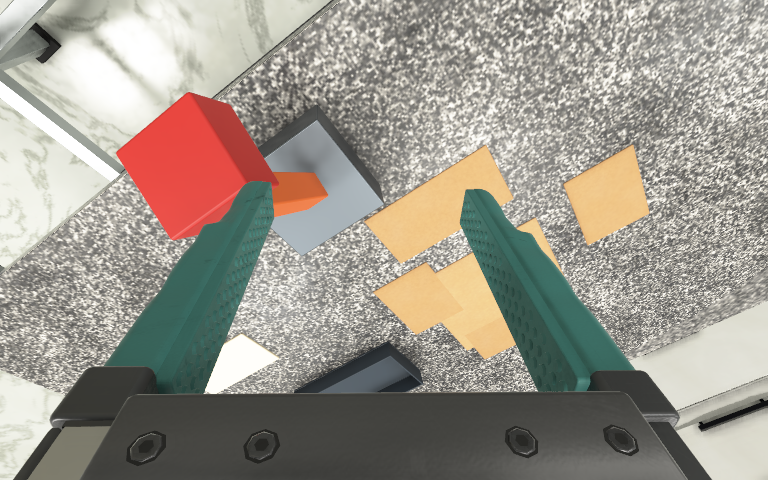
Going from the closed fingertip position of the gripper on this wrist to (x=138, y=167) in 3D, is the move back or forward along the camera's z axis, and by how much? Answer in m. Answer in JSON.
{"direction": "forward", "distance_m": 0.053}

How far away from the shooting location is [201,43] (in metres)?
1.01

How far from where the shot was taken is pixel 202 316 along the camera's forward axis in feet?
0.29

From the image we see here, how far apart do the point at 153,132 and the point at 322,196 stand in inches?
7.77

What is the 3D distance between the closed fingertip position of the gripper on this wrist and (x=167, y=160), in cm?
12.7

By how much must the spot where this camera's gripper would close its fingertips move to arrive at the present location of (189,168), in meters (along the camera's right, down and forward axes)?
(-0.101, -0.023, 0.047)

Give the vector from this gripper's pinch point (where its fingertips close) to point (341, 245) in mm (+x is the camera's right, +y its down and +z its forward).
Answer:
(-55, 24, 396)

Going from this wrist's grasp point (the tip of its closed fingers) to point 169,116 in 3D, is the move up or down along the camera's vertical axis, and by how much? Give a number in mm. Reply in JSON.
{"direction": "up", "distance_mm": 51}

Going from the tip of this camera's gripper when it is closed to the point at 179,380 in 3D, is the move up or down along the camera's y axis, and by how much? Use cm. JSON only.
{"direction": "down", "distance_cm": 4.3}

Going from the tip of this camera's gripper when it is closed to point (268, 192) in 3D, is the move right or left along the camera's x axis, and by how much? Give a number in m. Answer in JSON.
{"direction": "left", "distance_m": 0.040}

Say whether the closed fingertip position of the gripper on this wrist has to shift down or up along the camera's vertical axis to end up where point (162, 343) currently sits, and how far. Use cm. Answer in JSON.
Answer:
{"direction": "down", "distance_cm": 3.7}

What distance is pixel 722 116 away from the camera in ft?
1.70

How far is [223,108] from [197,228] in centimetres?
7.3

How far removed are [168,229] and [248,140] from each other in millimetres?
70

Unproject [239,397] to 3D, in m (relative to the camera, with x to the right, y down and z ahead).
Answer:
(-0.022, 0.024, 0.060)

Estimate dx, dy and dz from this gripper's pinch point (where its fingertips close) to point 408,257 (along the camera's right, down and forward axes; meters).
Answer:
(0.043, 0.042, 0.423)

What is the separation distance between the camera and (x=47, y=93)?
1.04m

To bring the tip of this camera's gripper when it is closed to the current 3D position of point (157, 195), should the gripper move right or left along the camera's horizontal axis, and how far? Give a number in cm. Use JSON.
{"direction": "left", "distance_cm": 12.2}

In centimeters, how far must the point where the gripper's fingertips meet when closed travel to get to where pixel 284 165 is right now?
28.4

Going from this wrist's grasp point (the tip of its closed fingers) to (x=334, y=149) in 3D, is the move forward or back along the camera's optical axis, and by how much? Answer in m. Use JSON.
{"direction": "forward", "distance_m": 0.254}
